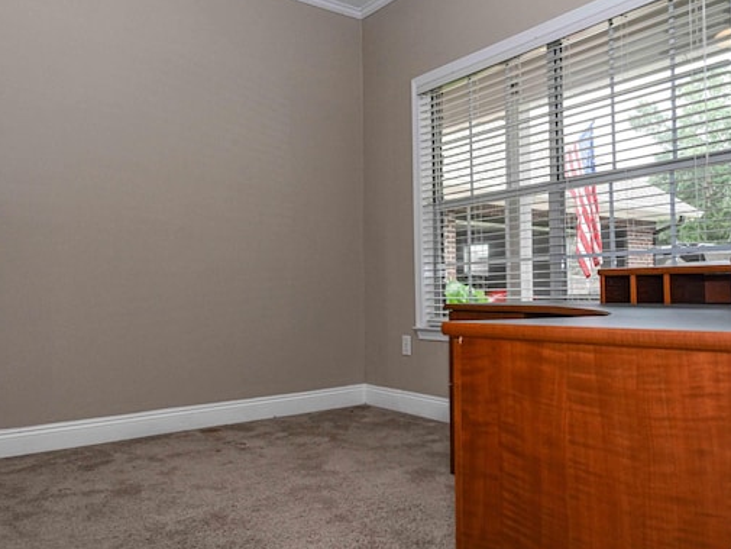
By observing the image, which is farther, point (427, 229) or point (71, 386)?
point (427, 229)

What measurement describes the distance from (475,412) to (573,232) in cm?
196

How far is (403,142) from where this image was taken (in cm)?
368

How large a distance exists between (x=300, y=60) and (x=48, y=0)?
4.63 ft

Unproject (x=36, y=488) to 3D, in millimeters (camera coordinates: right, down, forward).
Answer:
(-1231, 802, 2247)

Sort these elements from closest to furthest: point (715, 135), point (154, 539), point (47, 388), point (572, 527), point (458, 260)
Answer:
point (572, 527), point (154, 539), point (715, 135), point (47, 388), point (458, 260)

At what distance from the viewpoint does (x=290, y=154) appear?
365 cm

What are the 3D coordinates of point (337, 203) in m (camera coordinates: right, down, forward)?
(-0.18, -0.45, 3.86)

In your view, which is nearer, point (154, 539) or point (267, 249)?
point (154, 539)

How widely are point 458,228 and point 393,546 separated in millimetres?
2046

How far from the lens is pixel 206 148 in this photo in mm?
3327

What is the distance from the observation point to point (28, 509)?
2.03 m

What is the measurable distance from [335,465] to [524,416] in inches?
65.8

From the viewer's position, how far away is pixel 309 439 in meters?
2.96

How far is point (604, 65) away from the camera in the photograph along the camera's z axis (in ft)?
8.84

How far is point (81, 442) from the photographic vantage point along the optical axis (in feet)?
9.46

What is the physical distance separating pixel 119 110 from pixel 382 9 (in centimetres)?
179

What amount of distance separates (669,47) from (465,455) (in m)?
2.11

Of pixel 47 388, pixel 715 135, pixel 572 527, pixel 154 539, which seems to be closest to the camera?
pixel 572 527

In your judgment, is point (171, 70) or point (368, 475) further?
point (171, 70)

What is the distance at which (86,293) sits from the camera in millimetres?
2930

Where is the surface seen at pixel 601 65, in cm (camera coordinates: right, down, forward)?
(105, -93, 271)

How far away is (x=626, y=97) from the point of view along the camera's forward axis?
2.60 meters
